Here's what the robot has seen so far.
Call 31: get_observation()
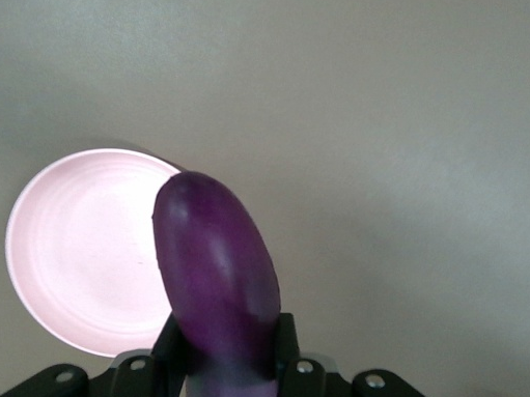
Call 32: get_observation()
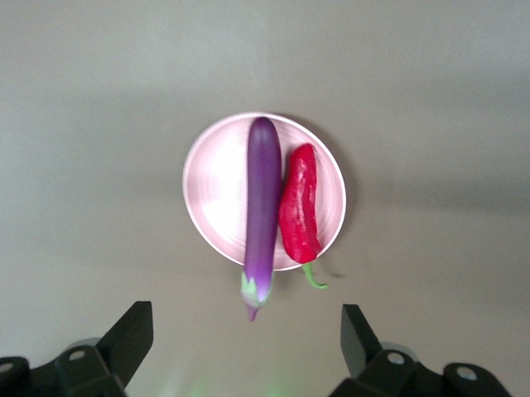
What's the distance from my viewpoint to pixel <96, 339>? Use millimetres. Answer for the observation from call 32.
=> 596 mm
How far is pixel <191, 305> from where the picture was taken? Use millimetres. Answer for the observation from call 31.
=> 129 mm
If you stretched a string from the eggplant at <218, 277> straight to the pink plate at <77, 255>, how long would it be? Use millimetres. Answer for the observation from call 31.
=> 294 mm
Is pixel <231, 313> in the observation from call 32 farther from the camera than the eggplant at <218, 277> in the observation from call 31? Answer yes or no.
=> Yes
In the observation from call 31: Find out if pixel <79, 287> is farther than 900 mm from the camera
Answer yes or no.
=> No
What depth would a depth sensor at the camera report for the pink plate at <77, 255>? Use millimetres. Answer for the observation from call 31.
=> 368 mm
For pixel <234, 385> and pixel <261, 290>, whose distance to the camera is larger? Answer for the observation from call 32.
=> Pixel <234, 385>
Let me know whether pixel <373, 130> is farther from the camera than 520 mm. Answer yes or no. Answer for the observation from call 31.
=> No
